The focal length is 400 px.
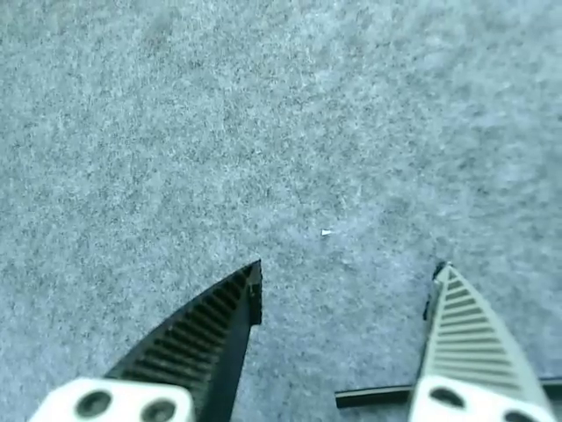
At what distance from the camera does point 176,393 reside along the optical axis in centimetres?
7.5

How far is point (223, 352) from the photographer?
93 mm

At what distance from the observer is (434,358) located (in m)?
0.09

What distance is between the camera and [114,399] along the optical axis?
72mm

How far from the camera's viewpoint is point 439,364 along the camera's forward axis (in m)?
0.09

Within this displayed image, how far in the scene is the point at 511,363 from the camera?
84mm

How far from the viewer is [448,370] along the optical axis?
83 mm

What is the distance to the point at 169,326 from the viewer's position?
0.320 feet

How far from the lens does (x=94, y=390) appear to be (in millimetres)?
75
